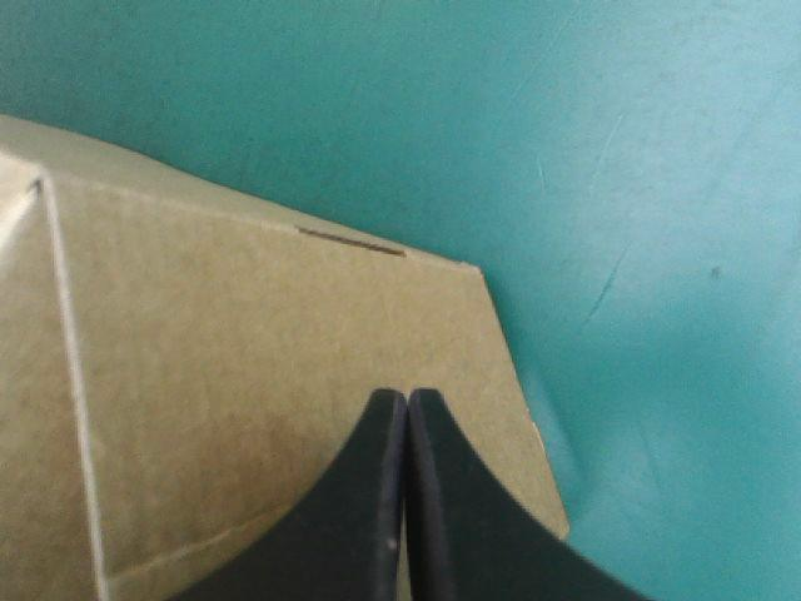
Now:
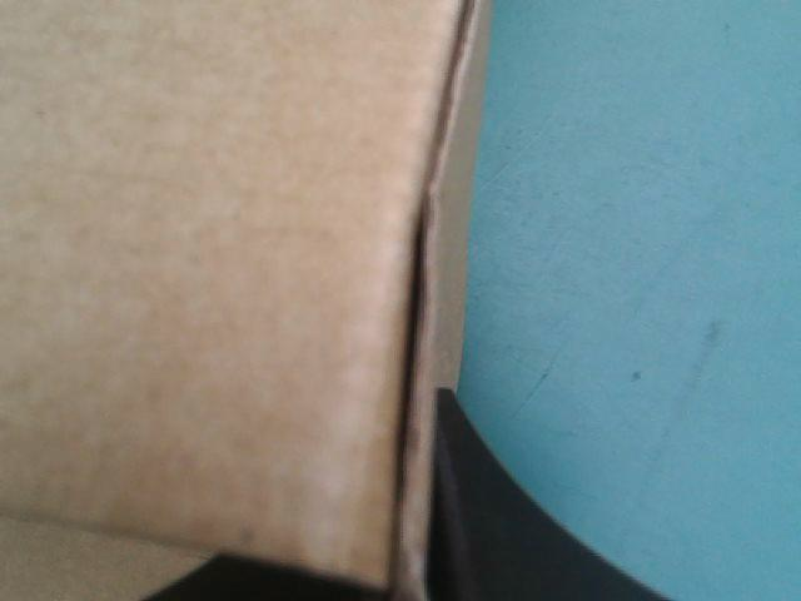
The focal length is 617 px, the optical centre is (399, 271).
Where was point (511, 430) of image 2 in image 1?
[577, 347]
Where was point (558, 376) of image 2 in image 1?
[624, 284]
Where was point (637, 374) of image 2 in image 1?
[717, 270]
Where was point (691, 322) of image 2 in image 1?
[782, 198]
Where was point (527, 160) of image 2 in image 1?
[563, 45]
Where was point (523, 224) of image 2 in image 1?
[567, 121]
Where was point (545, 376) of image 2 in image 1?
[608, 286]
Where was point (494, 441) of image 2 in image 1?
[562, 360]
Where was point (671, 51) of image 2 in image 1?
out of view
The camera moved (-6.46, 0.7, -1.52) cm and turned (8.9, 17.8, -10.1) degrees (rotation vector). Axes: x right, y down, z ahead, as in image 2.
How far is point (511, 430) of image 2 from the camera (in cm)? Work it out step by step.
In image 1: (577, 347)
Lens distortion: small
With the camera's turn undone = (577, 347) rotated by (-8.9, -17.8, 10.1) degrees = (359, 456)
Shift in x = 359 − 511 = -152 px
Pixels from centre = 359 − 399 = -40 px
Depth = (focal length × move right − pixels from centre × move ahead) ÷ shift = (617 × (-6.46) − (-40) × (-1.52)) ÷ (-152) = (-3985.82 − 60.8) ÷ (-152) = -4046.62 ÷ (-152) = 26.6 cm
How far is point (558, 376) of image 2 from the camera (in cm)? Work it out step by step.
In image 1: (624, 284)
Lens distortion: small
With the camera's turn undone = (624, 284) rotated by (-8.9, -17.8, 10.1) degrees = (412, 399)
Shift in x = 412 − 558 = -146 px
Pixels from centre = 412 − 399 = 13 px
Depth = (focal length × move right − pixels from centre × move ahead) ÷ shift = (617 × (-6.46) − 13 × (-1.52)) ÷ (-146) = (-3985.82 − (-19.76)) ÷ (-146) = -3966.06 ÷ (-146) = 27.2 cm
